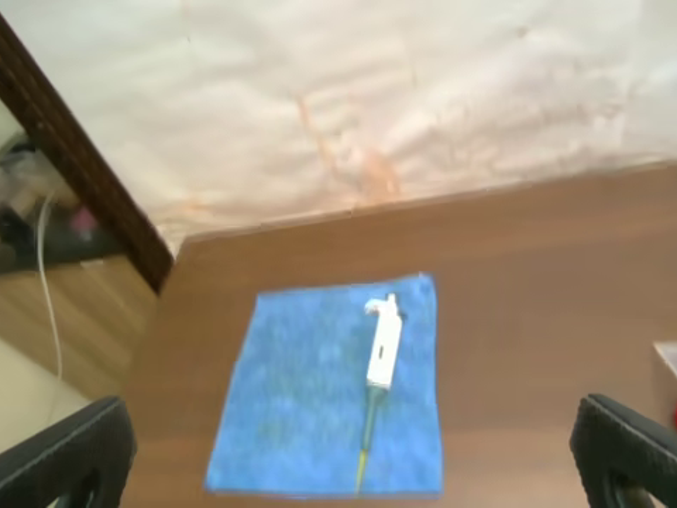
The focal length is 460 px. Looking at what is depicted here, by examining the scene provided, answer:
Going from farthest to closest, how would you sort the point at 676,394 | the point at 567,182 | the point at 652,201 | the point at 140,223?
1. the point at 140,223
2. the point at 567,182
3. the point at 652,201
4. the point at 676,394

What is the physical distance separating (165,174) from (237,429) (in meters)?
0.479

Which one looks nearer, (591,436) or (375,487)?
(591,436)

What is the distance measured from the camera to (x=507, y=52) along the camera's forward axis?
0.639m

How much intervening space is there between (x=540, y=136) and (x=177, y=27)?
571 mm

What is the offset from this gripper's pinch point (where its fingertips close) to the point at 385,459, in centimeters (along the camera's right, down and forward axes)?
(5.4, 20.4, 43.5)

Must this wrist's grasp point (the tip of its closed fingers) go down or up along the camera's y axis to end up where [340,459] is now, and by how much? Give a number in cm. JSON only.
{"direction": "down", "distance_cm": 21.0}

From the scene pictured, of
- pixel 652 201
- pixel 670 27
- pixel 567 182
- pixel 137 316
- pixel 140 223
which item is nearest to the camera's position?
pixel 670 27

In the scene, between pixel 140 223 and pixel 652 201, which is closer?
pixel 652 201

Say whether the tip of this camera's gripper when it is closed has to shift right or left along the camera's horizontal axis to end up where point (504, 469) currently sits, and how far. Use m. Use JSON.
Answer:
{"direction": "right", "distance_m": 0.180}

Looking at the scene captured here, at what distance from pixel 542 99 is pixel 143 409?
752 millimetres

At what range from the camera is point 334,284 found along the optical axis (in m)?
0.742

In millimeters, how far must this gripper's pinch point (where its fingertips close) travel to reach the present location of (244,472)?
540

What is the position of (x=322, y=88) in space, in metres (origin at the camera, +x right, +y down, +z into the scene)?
(-0.024, -0.251, 0.695)

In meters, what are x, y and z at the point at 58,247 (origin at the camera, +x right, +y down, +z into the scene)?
(-0.659, -0.015, 1.075)

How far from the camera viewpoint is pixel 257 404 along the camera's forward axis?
2.060 feet

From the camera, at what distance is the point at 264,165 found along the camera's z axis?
803mm

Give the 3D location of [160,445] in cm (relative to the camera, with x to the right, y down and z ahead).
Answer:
(-24.6, 26.4, 62.8)

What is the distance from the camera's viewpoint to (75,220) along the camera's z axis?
3.644 ft

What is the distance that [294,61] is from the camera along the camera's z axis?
26.36 inches

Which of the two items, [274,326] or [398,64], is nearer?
[398,64]

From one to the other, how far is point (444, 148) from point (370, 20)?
23.5 cm

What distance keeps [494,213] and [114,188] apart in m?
0.696

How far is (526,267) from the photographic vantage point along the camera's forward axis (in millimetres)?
662

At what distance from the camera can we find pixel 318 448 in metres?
0.563

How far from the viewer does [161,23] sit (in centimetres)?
64.6

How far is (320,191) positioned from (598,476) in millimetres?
772
